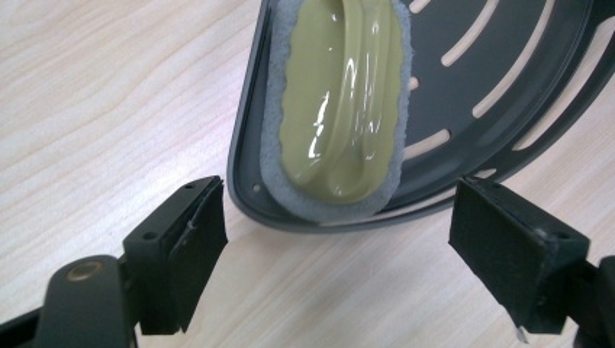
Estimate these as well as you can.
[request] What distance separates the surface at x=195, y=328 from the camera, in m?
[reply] Looks like 0.180 metres.
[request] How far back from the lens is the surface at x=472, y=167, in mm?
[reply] Looks like 207 millimetres.
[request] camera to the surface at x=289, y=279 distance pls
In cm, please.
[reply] The surface at x=289, y=279 sits about 19.0 centimetres away.
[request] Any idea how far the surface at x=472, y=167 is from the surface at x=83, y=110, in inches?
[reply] The distance is about 9.3 inches.
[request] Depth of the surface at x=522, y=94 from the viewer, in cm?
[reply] Roughly 21.6 centimetres from the viewpoint.
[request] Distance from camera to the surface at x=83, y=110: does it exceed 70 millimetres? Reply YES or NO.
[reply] YES.
